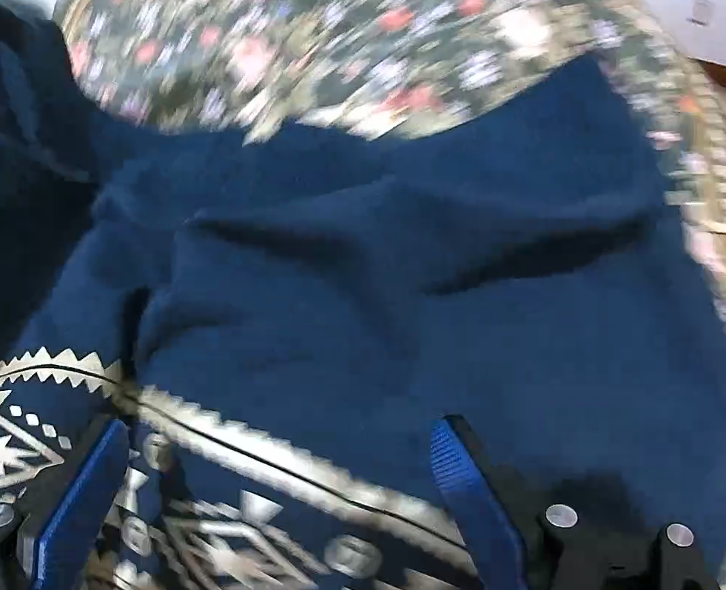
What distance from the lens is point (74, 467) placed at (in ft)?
0.251

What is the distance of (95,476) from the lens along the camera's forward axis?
7.9cm

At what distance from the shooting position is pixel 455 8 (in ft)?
1.015

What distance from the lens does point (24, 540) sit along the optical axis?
0.053m

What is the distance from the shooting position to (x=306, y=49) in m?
0.374

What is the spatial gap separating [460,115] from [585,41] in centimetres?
14.6

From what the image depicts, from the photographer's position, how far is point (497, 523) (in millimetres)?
78

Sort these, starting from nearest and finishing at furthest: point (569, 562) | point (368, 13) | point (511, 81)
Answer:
point (569, 562) < point (511, 81) < point (368, 13)

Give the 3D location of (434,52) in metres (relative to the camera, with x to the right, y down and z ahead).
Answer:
(0.060, -0.178, 0.304)

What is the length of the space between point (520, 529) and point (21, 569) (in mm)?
89

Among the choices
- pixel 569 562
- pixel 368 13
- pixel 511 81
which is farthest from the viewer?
pixel 368 13

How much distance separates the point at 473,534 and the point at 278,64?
402 mm

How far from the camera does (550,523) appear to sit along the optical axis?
0.073 m

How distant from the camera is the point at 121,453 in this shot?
94mm

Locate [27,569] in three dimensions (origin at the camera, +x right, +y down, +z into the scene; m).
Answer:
(-0.053, 0.047, 0.050)

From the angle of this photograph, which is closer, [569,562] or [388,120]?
[569,562]

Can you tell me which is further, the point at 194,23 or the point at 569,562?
the point at 194,23

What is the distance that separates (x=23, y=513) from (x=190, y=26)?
17.59 inches

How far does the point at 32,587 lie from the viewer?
48 millimetres

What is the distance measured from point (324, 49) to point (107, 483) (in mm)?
363

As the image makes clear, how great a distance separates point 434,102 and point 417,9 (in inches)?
4.03

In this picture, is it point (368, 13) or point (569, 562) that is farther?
point (368, 13)

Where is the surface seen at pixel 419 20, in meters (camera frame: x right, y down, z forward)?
(0.055, -0.218, 0.318)
